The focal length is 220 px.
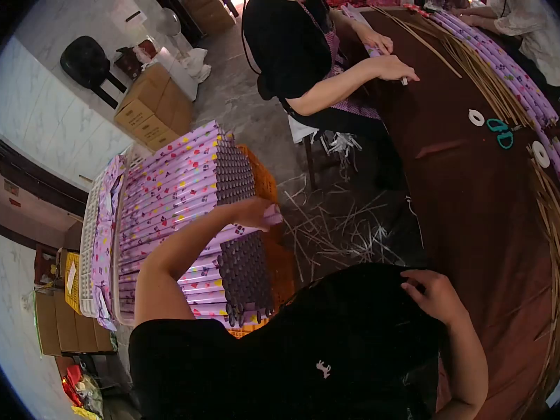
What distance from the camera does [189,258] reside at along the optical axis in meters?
0.34

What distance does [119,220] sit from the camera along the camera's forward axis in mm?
541

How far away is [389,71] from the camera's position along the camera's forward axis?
1.265ft

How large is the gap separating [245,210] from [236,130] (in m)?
1.47

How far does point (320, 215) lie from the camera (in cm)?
121.5

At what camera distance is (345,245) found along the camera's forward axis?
3.595 feet

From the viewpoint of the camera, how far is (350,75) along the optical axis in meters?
0.42

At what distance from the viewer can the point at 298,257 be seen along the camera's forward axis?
116.7 centimetres

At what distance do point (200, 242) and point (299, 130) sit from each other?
66.3 cm

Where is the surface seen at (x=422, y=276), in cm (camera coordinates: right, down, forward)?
(24.1, 11.4, 29.5)

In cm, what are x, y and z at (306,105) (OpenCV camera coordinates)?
(6.6, -26.7, 50.0)

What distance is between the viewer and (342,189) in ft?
3.94

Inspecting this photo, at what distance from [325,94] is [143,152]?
0.75 metres

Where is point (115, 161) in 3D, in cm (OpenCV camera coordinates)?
(-61.1, -17.7, 61.1)

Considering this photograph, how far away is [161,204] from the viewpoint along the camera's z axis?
0.68 metres
